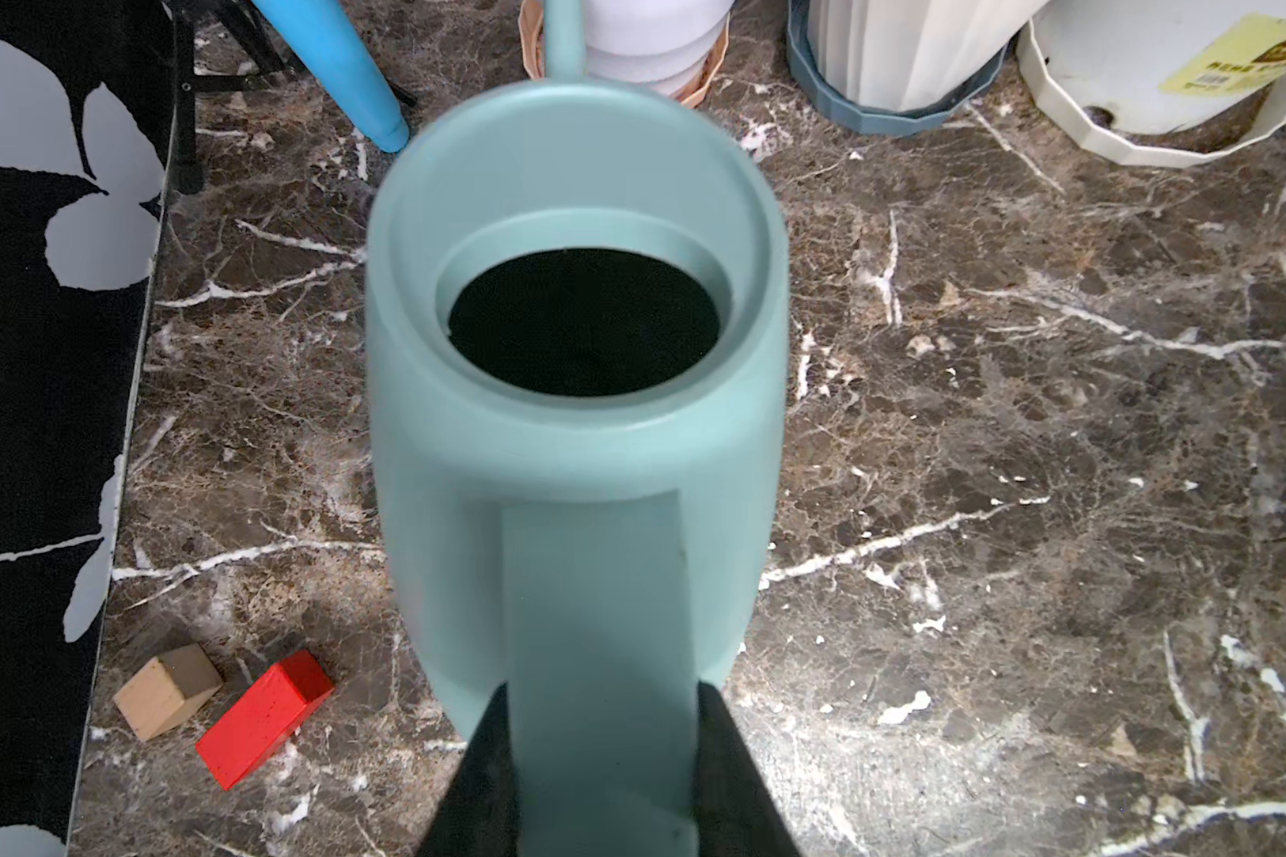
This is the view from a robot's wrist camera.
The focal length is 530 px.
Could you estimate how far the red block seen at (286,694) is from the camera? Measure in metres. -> Approx. 0.276 m.
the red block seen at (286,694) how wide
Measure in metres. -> Approx. 0.031 m.
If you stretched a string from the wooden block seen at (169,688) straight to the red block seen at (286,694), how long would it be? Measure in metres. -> Approx. 0.062 m.
